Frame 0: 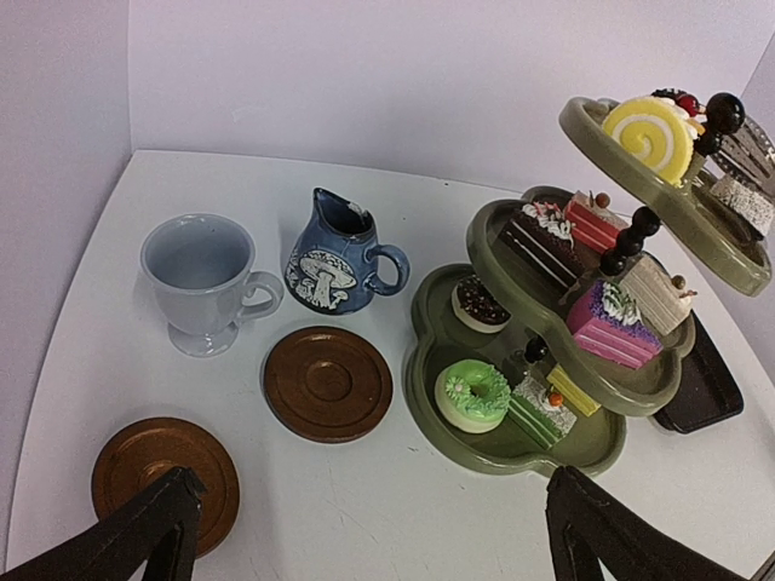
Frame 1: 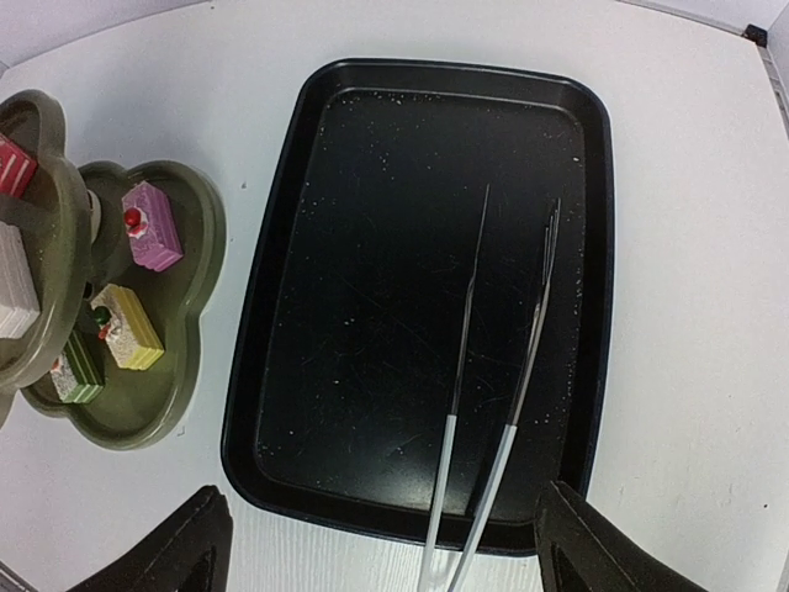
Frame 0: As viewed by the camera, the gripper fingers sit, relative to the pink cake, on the left.
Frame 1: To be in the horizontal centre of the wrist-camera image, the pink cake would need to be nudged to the right.
